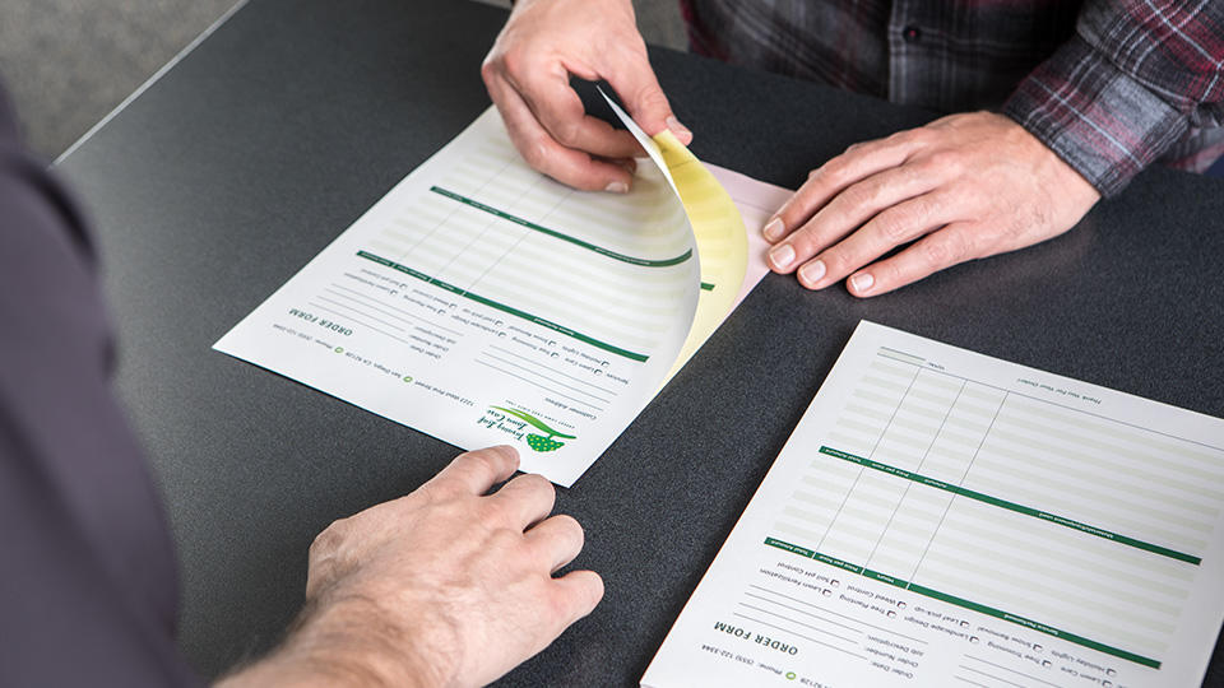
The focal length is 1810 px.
The estimated depth of the order form located at (x=515, y=297) from the camera is 97.9 centimeters.
Depth-wise, of point (x=824, y=523) and point (x=61, y=316), the nearer is point (x=61, y=316).
Along the camera's viewing axis, point (x=692, y=74) is 112.7 centimeters out.
